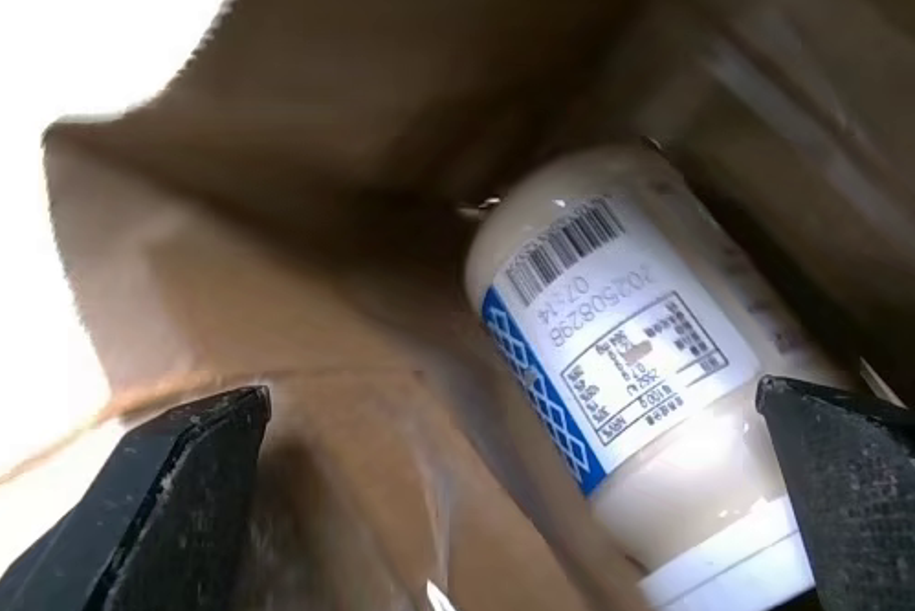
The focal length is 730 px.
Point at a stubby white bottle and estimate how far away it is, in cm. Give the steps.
Position in the image: (639, 331)
Edges: (546, 165), (809, 588)
Apparent size = √((809 − 546)² + (588 − 165)²) = 498 px
Physical size ≈ 8.2 cm
Distance = focal length × physical size ÷ apparent size = 730 × 8.2 ÷ 498 = 12.0 cm
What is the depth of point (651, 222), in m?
0.127
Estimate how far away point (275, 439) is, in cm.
9.9
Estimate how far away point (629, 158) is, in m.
0.134
